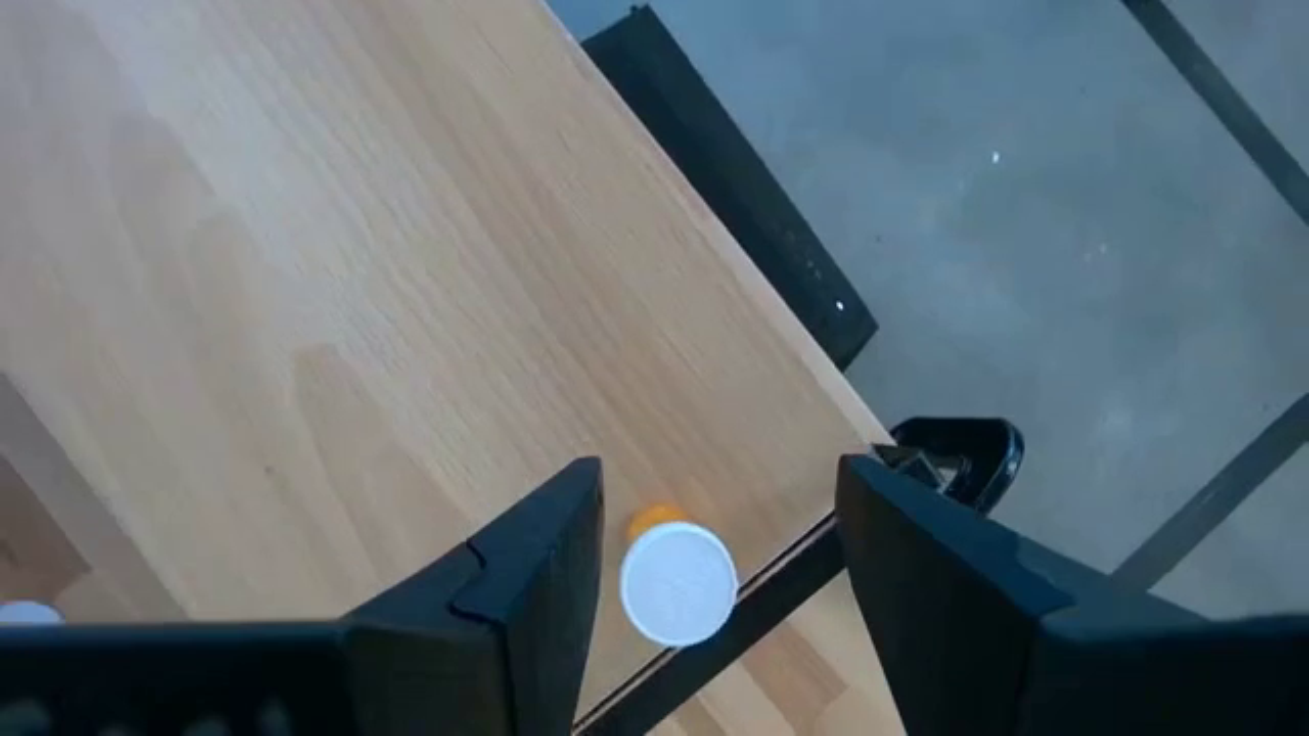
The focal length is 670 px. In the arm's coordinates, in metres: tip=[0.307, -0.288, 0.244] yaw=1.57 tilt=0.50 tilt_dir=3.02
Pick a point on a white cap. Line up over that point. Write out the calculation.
White cap: at (680, 571)
Spot straight below the gripper: (680, 471)
Offset right in the image ≈ -0.006 m
Offset up in the image ≈ -0.021 m
Image right, in the arm's axes = (cos(yaw), sin(yaw)) = (cos(1.57), sin(1.57)) = (0.001, 1.000)
Image up, in the arm's axes = (-sin(yaw), cos(yaw)) = (-1.000, 0.001)
Move = offset right · image right + offset up · image up = -0.006 · (0.001, 1.000) + (-0.021) · (-1.000, 0.001) = (0.021, -0.006) m
New position = tip + move = (0.307, -0.288) + (0.021, -0.006) = (0.328, -0.294) m
Distance to move = √(0.021² + (-0.006)²) = 0.022 m
Lined up to begin with (within 0.02 m)? 0.022 ≥ 0.02, so no
